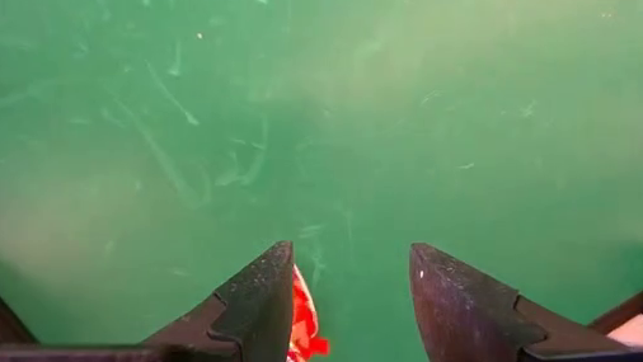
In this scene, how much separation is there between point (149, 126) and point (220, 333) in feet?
0.598

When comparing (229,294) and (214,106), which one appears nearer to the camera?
(229,294)

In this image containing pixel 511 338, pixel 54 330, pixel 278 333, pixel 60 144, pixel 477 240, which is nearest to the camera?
pixel 511 338

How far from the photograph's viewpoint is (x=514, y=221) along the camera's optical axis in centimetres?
29.4

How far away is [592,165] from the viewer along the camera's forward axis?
0.985 ft

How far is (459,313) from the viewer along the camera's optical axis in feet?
0.252

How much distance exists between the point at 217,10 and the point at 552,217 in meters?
0.266

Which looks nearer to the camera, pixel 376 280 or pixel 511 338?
pixel 511 338

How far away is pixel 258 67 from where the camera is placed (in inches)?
8.84

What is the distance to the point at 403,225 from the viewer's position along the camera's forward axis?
0.271 meters

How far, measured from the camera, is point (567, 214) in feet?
1.000

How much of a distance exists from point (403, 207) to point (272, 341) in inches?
7.94

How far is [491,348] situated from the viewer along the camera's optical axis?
0.066m

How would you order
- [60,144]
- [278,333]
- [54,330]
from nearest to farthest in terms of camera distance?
1. [278,333]
2. [60,144]
3. [54,330]

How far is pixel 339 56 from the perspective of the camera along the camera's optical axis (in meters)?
0.234

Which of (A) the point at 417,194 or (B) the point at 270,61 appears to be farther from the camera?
(A) the point at 417,194

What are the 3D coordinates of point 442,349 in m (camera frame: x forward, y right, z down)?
(0.084, 0.025, 0.035)

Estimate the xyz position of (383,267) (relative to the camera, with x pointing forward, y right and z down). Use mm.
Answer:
(275, 41, 58)

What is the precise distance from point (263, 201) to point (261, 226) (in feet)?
0.052

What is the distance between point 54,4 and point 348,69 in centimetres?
15.1

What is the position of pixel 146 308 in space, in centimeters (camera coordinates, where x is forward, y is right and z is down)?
(24.1, -10.4, 7.5)

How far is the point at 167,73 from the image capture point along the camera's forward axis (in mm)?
214
